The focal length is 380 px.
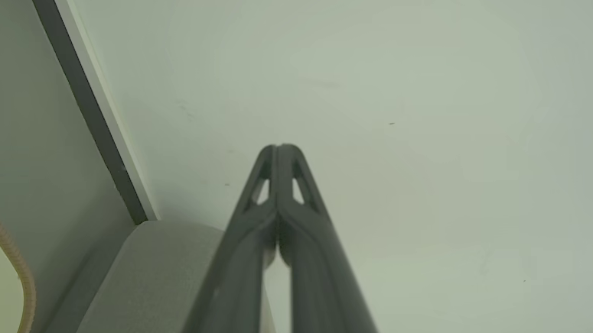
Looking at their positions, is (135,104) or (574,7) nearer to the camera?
(574,7)

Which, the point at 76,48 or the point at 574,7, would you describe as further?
the point at 76,48

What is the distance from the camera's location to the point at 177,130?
0.68 metres

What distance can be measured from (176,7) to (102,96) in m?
0.22

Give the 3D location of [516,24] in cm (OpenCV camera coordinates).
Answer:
(29.3, -19.0, 48.9)

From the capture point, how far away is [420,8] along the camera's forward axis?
1.648 ft

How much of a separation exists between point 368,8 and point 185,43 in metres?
0.29

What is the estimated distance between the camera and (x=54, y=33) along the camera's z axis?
0.56 metres

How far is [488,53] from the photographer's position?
51.5 cm

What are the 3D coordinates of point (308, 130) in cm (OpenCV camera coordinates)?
(2.1, -6.2, 62.6)

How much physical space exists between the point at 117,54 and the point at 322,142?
1.235 feet

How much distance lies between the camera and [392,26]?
1.701 feet

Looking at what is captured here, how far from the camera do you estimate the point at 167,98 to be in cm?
64.2

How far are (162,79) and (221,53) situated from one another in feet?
0.40

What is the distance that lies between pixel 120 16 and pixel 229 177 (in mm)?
349

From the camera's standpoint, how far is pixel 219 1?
537 mm

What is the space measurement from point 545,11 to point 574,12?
35mm

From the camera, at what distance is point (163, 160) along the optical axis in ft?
2.37

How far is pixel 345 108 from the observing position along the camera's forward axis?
593 millimetres

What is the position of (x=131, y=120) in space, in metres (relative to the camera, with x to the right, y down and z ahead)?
(-0.306, -0.086, 0.668)
